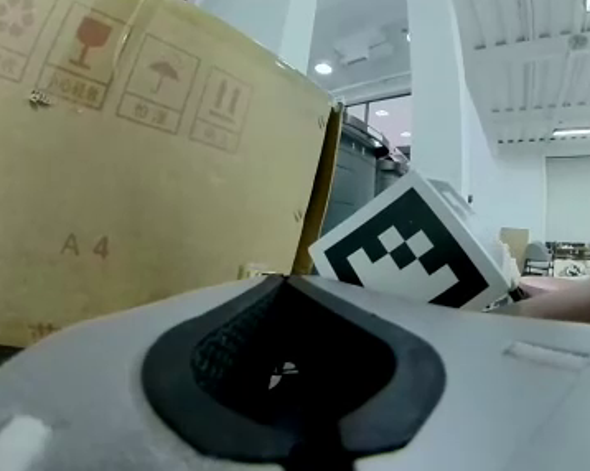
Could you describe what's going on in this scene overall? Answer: The camera looks out over a pale gripper housing with a dark opening in a bright indoor space. A brown cardboard box with printed handling symbols fills the left side, and a white block with a black-and-white square marker is tilted on the right. Behind them are dark grey bins, white pillars and a ceiling with lights.
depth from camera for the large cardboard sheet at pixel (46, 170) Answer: 11.6 centimetres.
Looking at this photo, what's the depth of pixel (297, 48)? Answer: 47.6 centimetres.
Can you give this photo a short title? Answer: Gripper view in a bright room
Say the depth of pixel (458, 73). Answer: 85.2 centimetres.
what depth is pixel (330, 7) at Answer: 349.1 centimetres.
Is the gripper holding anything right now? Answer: No, nothing can be seen held in the gripper.
